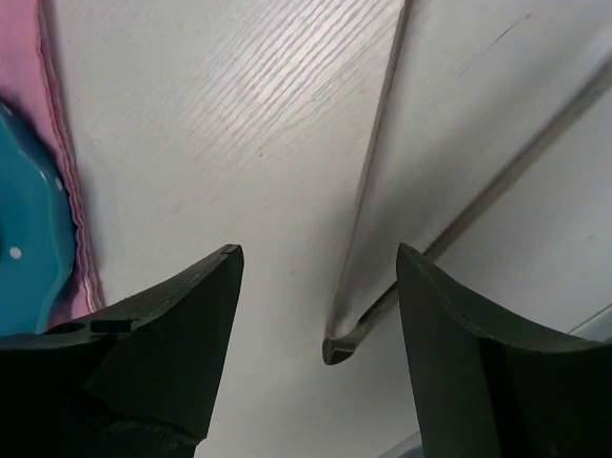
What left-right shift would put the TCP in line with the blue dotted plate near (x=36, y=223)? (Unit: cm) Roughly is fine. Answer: 17 cm left
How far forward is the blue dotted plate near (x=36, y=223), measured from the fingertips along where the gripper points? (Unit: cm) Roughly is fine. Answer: 6 cm
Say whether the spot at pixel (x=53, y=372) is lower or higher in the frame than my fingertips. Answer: lower
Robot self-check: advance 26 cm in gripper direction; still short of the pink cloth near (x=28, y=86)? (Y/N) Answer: N
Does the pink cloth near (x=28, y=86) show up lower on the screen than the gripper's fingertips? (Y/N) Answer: N
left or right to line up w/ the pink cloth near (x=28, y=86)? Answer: left
